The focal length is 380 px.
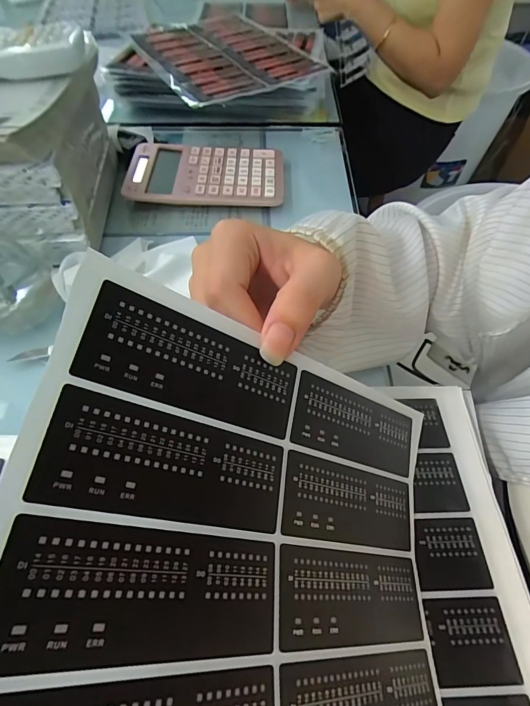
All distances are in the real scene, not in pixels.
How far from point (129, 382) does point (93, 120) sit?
16.12 inches

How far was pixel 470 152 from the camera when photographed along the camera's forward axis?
1.208 meters

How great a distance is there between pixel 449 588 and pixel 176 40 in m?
0.723

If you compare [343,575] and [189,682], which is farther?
[343,575]

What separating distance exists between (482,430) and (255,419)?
0.196 meters

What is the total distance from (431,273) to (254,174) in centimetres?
23.8

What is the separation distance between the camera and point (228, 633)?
0.129m

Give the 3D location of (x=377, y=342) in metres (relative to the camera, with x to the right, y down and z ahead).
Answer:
(0.086, -0.008, 0.291)

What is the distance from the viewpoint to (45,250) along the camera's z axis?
0.356 metres

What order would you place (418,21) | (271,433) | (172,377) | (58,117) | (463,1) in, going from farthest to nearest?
(418,21) → (463,1) → (58,117) → (271,433) → (172,377)

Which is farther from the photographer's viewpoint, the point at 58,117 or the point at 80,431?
the point at 58,117

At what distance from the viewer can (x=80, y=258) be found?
0.348m

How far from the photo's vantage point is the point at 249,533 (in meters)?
0.150

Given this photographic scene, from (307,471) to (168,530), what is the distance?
7.1 cm

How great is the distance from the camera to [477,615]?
0.645 feet

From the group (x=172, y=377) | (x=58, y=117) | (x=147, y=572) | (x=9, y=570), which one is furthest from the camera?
(x=58, y=117)

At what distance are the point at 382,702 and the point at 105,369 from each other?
17.4cm

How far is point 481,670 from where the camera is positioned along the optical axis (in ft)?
0.604

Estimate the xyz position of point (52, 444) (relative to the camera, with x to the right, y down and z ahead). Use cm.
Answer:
(-6.5, 2.8, 11.6)

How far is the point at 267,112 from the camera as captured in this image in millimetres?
516

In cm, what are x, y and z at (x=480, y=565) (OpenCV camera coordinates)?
(11.8, 11.7, 20.9)

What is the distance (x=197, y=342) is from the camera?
15.4 cm

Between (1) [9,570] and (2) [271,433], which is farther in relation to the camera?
(2) [271,433]
